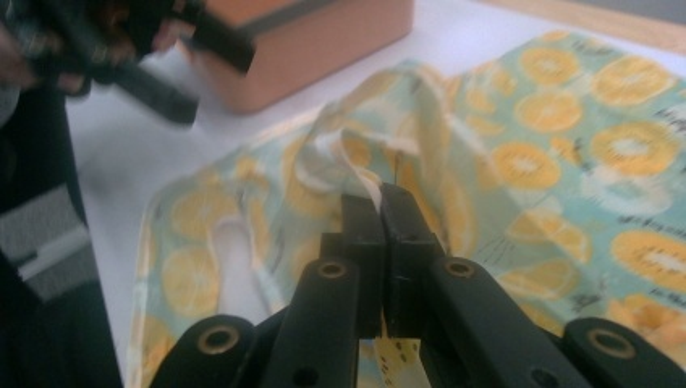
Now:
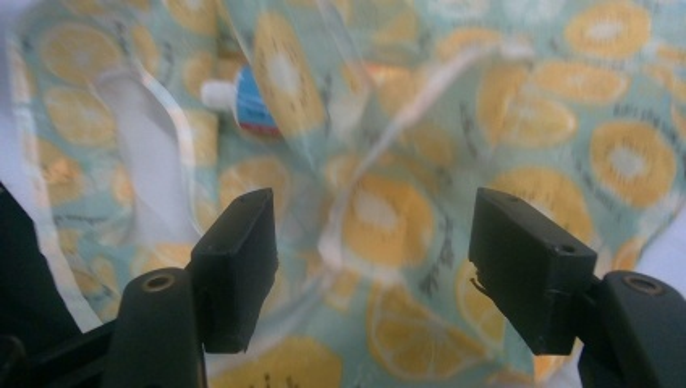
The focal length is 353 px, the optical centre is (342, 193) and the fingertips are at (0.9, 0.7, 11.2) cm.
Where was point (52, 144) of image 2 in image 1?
[159, 321]
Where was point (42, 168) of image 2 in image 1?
[144, 351]
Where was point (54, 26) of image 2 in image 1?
[185, 192]
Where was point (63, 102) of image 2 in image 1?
[178, 266]
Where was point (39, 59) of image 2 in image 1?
[167, 221]
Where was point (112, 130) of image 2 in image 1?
[217, 296]
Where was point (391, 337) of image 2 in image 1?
out of view
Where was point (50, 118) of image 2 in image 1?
[163, 288]
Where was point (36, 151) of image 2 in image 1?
[142, 331]
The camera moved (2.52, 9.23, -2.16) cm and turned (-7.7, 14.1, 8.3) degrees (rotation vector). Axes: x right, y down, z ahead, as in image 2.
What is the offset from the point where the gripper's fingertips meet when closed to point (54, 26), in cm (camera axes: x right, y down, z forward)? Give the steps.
Same point in image 1: (185, 192)
Lens distortion: small
Corrected for the turn = (185, 192) rotated by (7.7, -14.1, -8.3) degrees = (62, 174)
Disparity in y = 174 - 26 = 148 px
Pixels from centre = 174 - 193 = -19 px
Depth = (focal length * move down - pixels from centre * move ahead) / disparity = (353 * 9.23 - (-19) * (-2.16)) / 148 = (3258.19 - 41.04) / 148 = 3217.15 / 148 = 21.7 cm
Right of the camera ≈ -17.9 cm
Down from the camera ≈ -10.4 cm
Offset = (right, down, depth) - fingertips = (-17.9, -10.4, 21.7) - (0.9, 0.7, 11.2) = (-18.8, -11.1, 10.5) cm
Between the fingers? no
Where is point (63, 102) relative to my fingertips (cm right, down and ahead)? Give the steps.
Same point in image 1: (178, 266)
Lens distortion: small
Corrected for the turn = (178, 266) rotated by (7.7, -14.1, -8.3) degrees = (74, 258)
Disparity in y = 258 - 102 = 156 px
Pixels from centre = 258 - 193 = 65 px
Depth = (focal length * move down - pixels from centre * move ahead) / disparity = (353 * 9.23 - 65 * (-2.16)) / 156 = (3258.19 - (-140.4)) / 156 = 3398.59 / 156 = 21.8 cm
Right of the camera ≈ -17.4 cm
Down from the camera ≈ -5.7 cm
Offset = (right, down, depth) - fingertips = (-17.4, -5.7, 21.8) - (0.9, 0.7, 11.2) = (-18.3, -6.4, 10.6) cm
Between the fingers? no
